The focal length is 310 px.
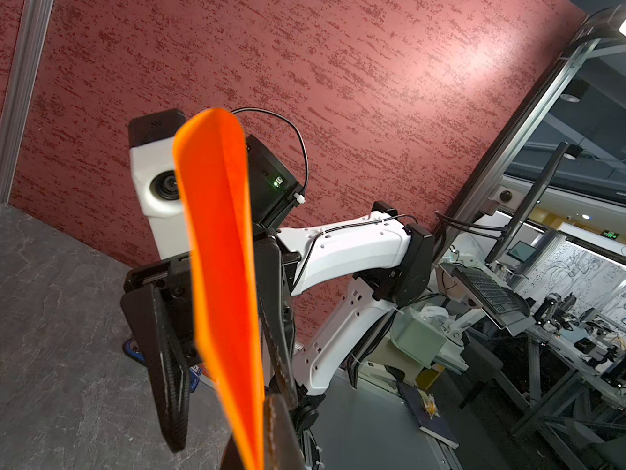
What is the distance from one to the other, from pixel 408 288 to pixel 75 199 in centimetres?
78.0

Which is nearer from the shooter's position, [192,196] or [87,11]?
[192,196]

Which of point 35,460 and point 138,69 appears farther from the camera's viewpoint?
point 138,69

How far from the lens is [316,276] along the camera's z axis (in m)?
0.37

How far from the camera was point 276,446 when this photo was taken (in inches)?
2.88

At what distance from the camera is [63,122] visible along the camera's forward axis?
65.1 cm

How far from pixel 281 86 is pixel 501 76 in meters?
0.48

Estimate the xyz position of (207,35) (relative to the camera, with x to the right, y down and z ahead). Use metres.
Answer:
(-0.228, -0.401, 0.645)

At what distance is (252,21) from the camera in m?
0.65

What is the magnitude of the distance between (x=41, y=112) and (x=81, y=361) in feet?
1.80

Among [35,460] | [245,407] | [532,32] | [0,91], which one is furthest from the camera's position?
[532,32]

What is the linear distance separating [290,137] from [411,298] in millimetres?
431

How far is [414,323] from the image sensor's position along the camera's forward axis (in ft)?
3.18

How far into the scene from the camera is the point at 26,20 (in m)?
0.56

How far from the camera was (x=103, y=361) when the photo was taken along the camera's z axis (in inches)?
20.00

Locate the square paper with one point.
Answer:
(220,246)

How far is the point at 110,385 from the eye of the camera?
1.581 ft

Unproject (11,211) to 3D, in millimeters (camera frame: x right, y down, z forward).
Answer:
(-735, -53, 660)
